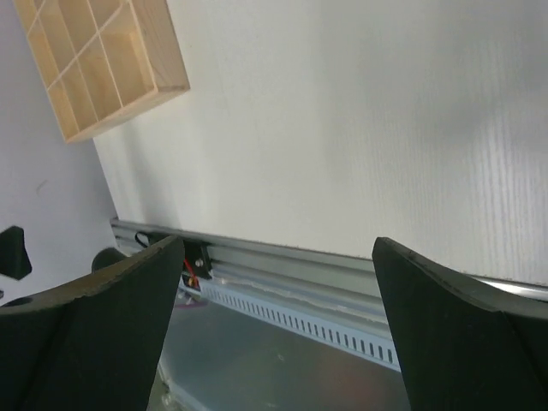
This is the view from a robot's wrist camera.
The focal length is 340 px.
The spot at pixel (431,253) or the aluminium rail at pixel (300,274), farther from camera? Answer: The aluminium rail at pixel (300,274) is the farther one.
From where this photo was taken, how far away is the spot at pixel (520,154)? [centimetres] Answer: Around 24.4 cm.
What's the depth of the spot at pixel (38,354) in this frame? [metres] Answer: Maybe 0.064 m.
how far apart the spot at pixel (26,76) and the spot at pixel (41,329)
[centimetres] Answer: It's about 86.3 cm.
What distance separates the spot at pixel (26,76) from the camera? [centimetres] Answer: Looks like 71.4 cm.
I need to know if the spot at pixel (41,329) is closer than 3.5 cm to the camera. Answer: No
